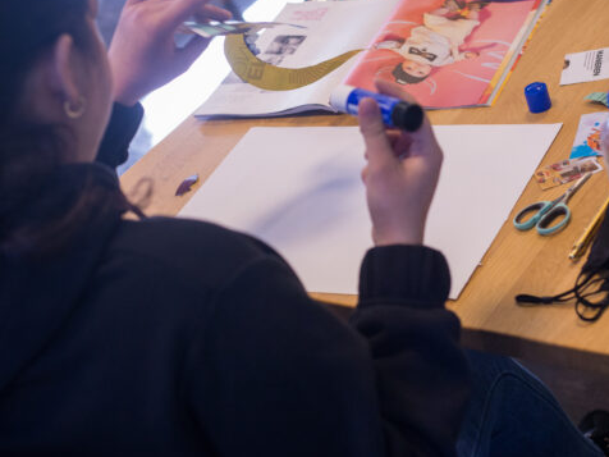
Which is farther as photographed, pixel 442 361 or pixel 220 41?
pixel 220 41

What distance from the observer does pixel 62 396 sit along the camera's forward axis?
0.69 metres

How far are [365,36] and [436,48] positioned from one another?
0.13 meters

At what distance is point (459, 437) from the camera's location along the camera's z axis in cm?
98

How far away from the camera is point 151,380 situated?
0.67m

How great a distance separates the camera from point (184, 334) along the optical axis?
676 millimetres

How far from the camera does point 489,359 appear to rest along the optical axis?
3.51 ft

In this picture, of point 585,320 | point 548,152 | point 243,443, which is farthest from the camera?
point 548,152

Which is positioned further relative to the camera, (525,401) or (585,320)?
(525,401)

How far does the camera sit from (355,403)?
2.28 feet

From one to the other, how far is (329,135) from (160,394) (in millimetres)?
637

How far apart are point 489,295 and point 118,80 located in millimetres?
624

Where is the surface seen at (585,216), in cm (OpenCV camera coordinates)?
(29, -1, 93)

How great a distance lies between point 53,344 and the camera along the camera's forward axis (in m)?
0.69

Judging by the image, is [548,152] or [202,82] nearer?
[548,152]

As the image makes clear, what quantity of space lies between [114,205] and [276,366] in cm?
20

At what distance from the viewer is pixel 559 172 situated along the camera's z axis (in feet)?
3.29

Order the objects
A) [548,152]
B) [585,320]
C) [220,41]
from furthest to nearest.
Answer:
[220,41]
[548,152]
[585,320]

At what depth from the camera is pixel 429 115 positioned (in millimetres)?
1196

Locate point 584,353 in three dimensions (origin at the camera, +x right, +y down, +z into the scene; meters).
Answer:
(0.25, 0.11, 0.80)

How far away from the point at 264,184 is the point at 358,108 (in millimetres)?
317

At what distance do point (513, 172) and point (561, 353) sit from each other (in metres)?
0.28

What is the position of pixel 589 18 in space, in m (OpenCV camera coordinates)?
(0.39, -0.29, 1.23)
